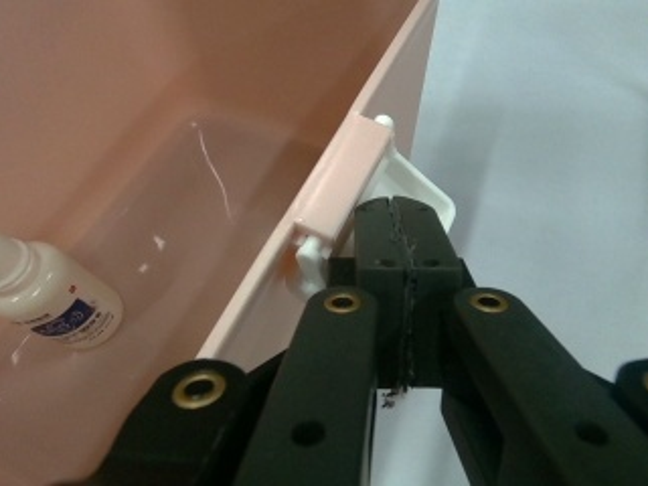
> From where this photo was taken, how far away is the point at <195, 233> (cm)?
24.0 cm
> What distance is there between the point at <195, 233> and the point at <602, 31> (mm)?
312 mm
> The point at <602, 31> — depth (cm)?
29.9 cm
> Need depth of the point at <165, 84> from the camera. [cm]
26.1 cm
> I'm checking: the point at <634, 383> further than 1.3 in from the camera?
Yep
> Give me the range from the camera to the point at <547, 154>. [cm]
24.9 cm
